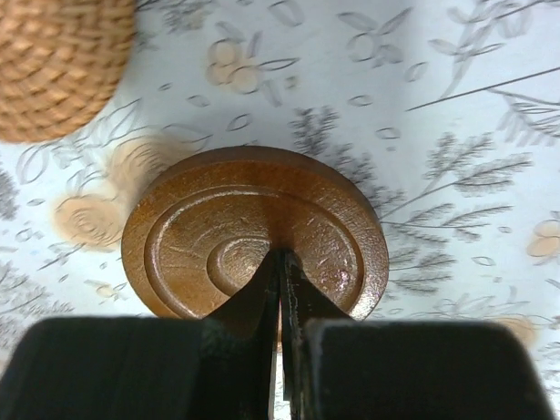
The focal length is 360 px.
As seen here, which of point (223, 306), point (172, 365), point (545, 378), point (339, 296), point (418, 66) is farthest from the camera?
point (545, 378)

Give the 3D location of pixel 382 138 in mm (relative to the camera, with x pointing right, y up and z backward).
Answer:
(35, 24, -121)

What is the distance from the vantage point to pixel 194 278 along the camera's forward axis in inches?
6.08

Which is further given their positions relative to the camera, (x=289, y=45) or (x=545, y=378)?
(x=545, y=378)

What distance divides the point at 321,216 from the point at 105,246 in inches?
3.82

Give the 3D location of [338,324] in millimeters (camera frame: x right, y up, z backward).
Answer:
(6, -11, -34)

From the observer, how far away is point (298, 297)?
93 millimetres

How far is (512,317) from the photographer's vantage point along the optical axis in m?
0.171

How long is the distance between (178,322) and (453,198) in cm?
12.5

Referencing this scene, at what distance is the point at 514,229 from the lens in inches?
5.52

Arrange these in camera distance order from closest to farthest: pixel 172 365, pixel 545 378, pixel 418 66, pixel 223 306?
1. pixel 172 365
2. pixel 223 306
3. pixel 418 66
4. pixel 545 378

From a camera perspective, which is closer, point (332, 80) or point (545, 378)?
point (332, 80)

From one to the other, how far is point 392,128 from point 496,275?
0.089m

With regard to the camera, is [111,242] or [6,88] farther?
[111,242]

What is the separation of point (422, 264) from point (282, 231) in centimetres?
6.5

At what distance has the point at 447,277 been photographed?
0.517 feet

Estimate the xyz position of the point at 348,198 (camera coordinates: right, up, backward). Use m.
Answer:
(0.025, 0.004, -0.128)

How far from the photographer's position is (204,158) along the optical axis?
4.95 inches

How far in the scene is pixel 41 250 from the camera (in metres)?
0.160

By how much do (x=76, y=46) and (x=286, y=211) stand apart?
8.3cm

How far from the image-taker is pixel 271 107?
0.117 m

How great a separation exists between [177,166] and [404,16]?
0.285 ft

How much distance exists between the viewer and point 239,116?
11.9 centimetres
